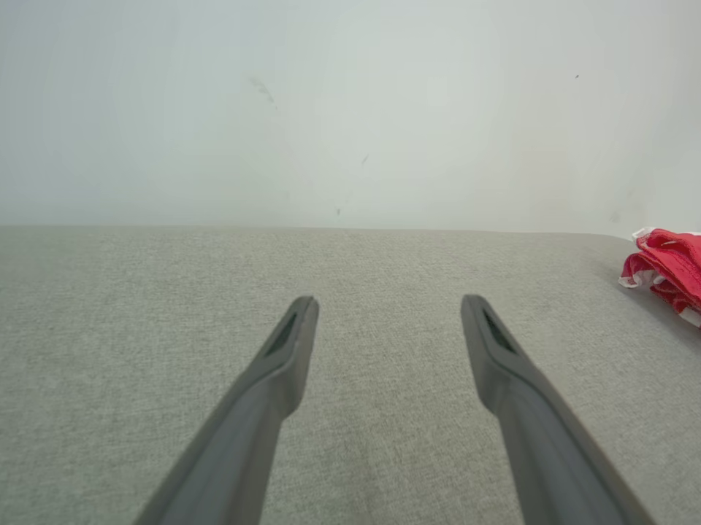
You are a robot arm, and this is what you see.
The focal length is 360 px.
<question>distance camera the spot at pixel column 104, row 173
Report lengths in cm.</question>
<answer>approx. 44.5 cm</answer>
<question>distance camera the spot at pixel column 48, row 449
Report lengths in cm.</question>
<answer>approx. 13.4 cm</answer>
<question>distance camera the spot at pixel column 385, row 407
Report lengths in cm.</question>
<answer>approx. 16.5 cm</answer>
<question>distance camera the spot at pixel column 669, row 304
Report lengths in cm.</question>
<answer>approx. 28.8 cm</answer>
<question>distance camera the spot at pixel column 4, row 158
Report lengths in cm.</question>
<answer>approx. 40.9 cm</answer>
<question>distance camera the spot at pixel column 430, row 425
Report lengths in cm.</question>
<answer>approx. 16.2 cm</answer>
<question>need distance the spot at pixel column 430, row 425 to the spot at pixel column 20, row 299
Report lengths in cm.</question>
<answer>approx. 21.9 cm</answer>
